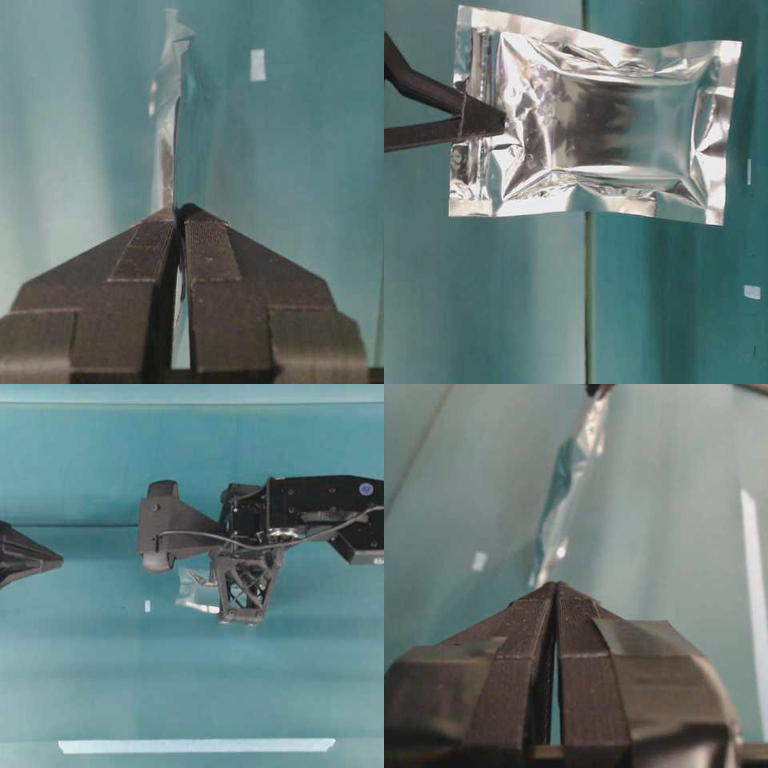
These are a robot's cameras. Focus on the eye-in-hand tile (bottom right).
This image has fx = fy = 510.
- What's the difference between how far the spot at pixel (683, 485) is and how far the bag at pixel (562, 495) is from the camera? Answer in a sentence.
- The front-to-back separation from the bag at pixel (562, 495) back to the spot at pixel (683, 485) is 0.080 meters.
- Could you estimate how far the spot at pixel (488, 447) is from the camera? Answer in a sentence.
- Measured from the camera, the spot at pixel (488, 447) is 0.511 meters away.
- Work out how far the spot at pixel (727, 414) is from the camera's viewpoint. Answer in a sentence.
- The depth at the spot at pixel (727, 414) is 0.663 meters.
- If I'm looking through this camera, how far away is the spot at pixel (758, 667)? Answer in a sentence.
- Measured from the camera, the spot at pixel (758, 667) is 0.435 meters away.
